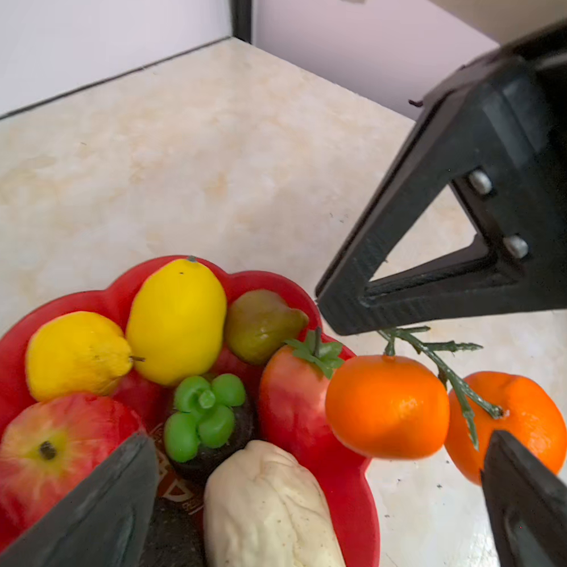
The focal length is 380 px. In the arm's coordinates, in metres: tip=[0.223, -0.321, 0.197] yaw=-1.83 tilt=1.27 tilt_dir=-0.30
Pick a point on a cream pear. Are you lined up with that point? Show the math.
Cream pear: at (271, 511)
Going straight down, the gripper lands at: (282, 552)
Gap right in the image: about -0.006 m
Gap up in the image: about 0.015 m
Image right, in the arm's axes = (cos(yaw), sin(yaw)) = (cos(-1.83), sin(-1.83)) = (-0.256, -0.967)
Image up, in the arm's axes = (-sin(yaw), cos(yaw)) = (0.967, -0.256)
Move = gap right * image right + gap up * image up = -0.006 * (-0.256, -0.967) + 0.015 * (0.967, -0.256) = (0.016, 0.002) m
Goal = tip + move = (0.223, -0.321) + (0.016, 0.002) = (0.239, -0.319) m
Length of the move = sqrt(0.016^2 + 0.002^2) = 0.016 m
Lined up (within 0.02 m)? 0.016 < 0.02, so yes
